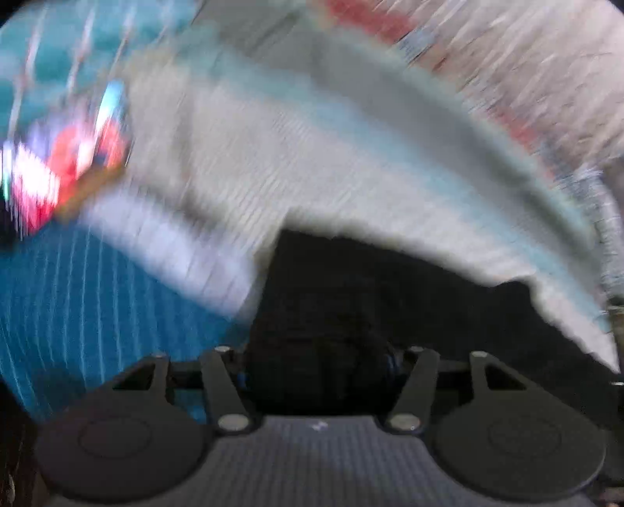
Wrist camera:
Q: Based on this photo, what's the distance between the spot at (258, 70) and the spot at (167, 40)?
Options: 17.0 centimeters | 3.5 centimeters | 1.6 centimeters | 7.8 centimeters
A: 17.0 centimeters
Q: Which one's further back, the spot at (258, 70) or the spot at (178, 139)?
Options: the spot at (178, 139) | the spot at (258, 70)
A: the spot at (258, 70)
Q: Depth estimate for the spot at (483, 403), please.
Options: 1.5 centimeters | 6.0 centimeters | 3.0 centimeters
A: 6.0 centimeters
Q: From where this photo was taken, how far away is the spot at (369, 26)?
Options: 106.3 centimeters | 62.8 centimeters
A: 62.8 centimeters
